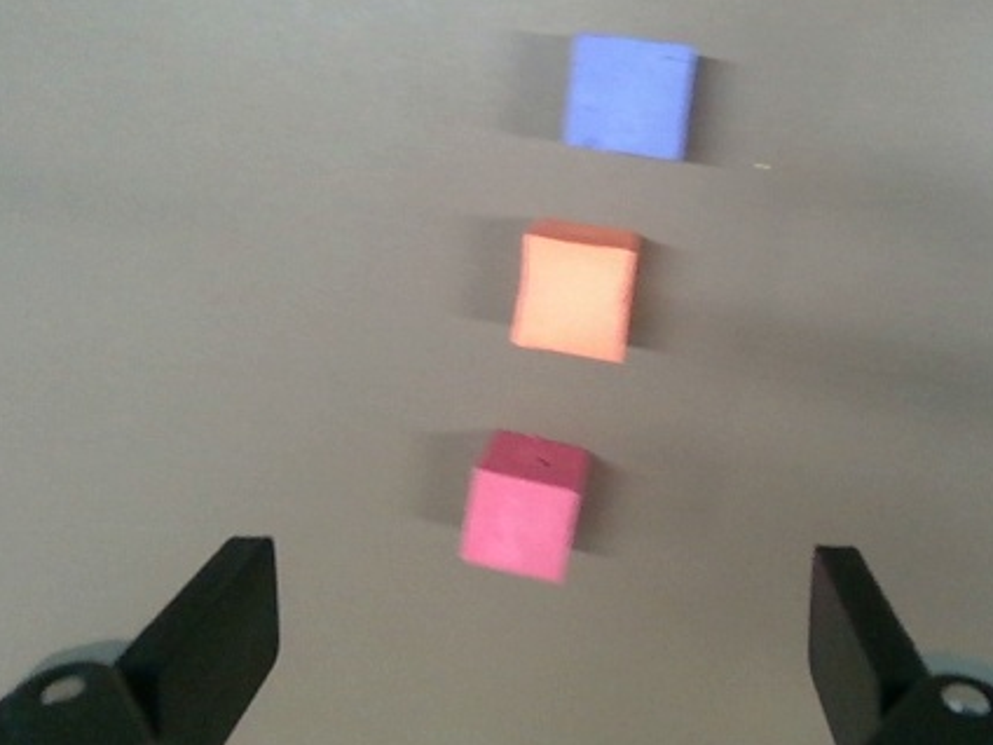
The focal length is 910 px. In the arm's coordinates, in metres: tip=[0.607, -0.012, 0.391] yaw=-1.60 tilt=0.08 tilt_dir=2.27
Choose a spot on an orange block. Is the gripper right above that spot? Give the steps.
Orange block: at (577, 265)
Spot straight below the gripper: (620, 283)
Gap right in the image ≈ -0.023 m
Gap up in the image ≈ 0.009 m
Image right, in the arm's axes = (cos(yaw), sin(yaw)) = (cos(-1.60), sin(-1.60)) = (-0.029, -1.000)
Image up, in the arm's axes = (-sin(yaw), cos(yaw)) = (1.000, -0.029)
Move = gap right × image right + gap up × image up = -0.023 × (-0.029, -1.000) + 0.009 × (1.000, -0.029) = (0.010, 0.023) m
Goal = tip + move = (0.607, -0.012) + (0.010, 0.023) = (0.617, 0.011) m
Length of the move = √(0.010² + 0.023²) = 0.025 m
Lined up (within 0.02 m)? 0.025 ≥ 0.02, so no
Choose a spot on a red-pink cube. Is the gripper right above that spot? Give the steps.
Red-pink cube: at (530, 479)
Spot straight below the gripper: (620, 283)
Gap right in the image ≈ -0.055 m
Gap up in the image ≈ -0.116 m
Image right, in the arm's axes = (cos(yaw), sin(yaw)) = (cos(-1.60), sin(-1.60)) = (-0.029, -1.000)
Image up, in the arm's axes = (-sin(yaw), cos(yaw)) = (1.000, -0.029)
Move = gap right × image right + gap up × image up = -0.055 × (-0.029, -1.000) + (-0.116) × (1.000, -0.029) = (-0.114, 0.058) m
Goal = tip + move = (0.607, -0.012) + (-0.114, 0.058) = (0.493, 0.046) m
Length of the move = √((-0.114)² + 0.058²) = 0.128 m
Lined up (within 0.02 m)? 0.128 ≥ 0.02, so no
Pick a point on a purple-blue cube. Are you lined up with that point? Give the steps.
Purple-blue cube: at (628, 85)
Spot straight below the gripper: (620, 283)
Gap right in the image ≈ 0.006 m
Gap up in the image ≈ 0.104 m
Image right, in the arm's axes = (cos(yaw), sin(yaw)) = (cos(-1.60), sin(-1.60)) = (-0.029, -1.000)
Image up, in the arm's axes = (-sin(yaw), cos(yaw)) = (1.000, -0.029)
Move = gap right × image right + gap up × image up = 0.006 × (-0.029, -1.000) + 0.104 × (1.000, -0.029) = (0.104, -0.009) m
Goal = tip + move = (0.607, -0.012) + (0.104, -0.009) = (0.711, -0.021) m
Length of the move = √(0.104² + (-0.009)²) = 0.104 m
Lined up (within 0.02 m)? 0.104 ≥ 0.02, so no
